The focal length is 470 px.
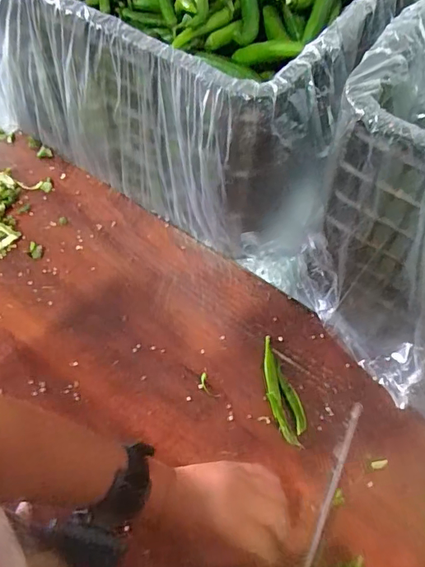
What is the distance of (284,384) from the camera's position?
528 mm

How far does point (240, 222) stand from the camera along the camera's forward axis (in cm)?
56.6

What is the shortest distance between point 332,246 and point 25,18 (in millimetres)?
411

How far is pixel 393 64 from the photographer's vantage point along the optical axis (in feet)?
1.28

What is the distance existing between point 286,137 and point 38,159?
0.41m

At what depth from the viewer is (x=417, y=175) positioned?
378 millimetres

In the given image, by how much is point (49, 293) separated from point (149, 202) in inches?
7.47

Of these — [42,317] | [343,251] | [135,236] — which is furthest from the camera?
[135,236]

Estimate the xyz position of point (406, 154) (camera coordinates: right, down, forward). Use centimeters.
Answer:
(15.6, -10.4, 36.7)

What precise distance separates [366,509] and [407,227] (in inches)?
11.01

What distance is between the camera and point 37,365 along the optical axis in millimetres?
530

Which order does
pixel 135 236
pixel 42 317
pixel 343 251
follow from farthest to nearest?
pixel 135 236, pixel 42 317, pixel 343 251

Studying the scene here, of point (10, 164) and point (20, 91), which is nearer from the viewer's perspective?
point (20, 91)

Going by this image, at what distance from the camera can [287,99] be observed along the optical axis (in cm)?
40.3

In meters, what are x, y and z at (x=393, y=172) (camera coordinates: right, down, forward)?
(0.154, -0.095, 0.390)

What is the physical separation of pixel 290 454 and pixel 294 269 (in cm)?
23.3

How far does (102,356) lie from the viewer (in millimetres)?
542

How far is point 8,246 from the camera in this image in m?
0.60

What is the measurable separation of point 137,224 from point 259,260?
171 millimetres

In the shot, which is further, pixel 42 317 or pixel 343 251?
pixel 42 317

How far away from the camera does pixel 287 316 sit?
0.57 meters

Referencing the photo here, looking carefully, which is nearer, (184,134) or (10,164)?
(184,134)

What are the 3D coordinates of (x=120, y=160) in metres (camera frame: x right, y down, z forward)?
(-0.123, -0.166, 0.628)
